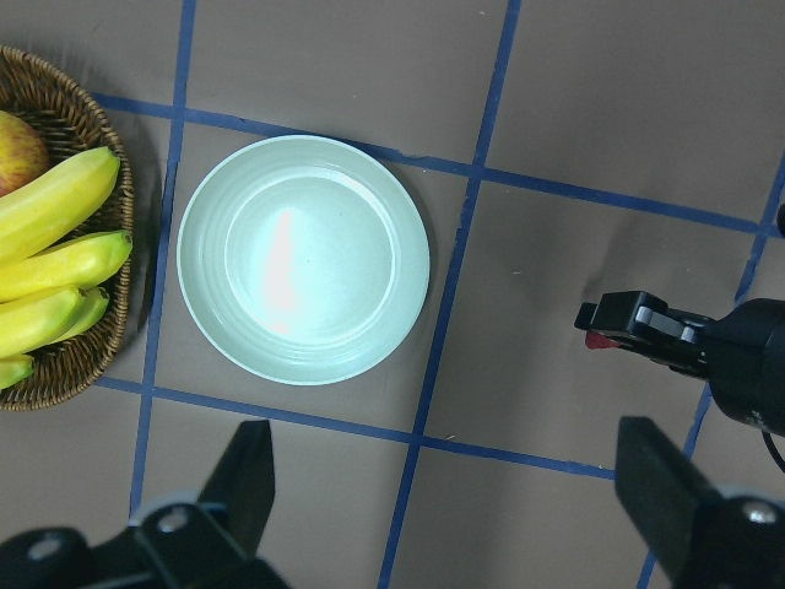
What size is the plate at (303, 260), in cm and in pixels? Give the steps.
Real size ≈ 19.6 cm
Edges: (177, 260), (428, 260)
Size in the image = 428 - 177 = 251 px
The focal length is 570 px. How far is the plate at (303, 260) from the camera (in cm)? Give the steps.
Distance from the camera = focal length * real size / size in the image = 570 * 19.6 / 251 = 44.5 cm
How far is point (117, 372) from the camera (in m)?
0.493
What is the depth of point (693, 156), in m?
0.452
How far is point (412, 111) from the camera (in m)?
0.446
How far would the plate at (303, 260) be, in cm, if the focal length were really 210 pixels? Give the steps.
Distance from the camera = focal length * real size / size in the image = 210 * 19.6 / 251 = 16.4 cm
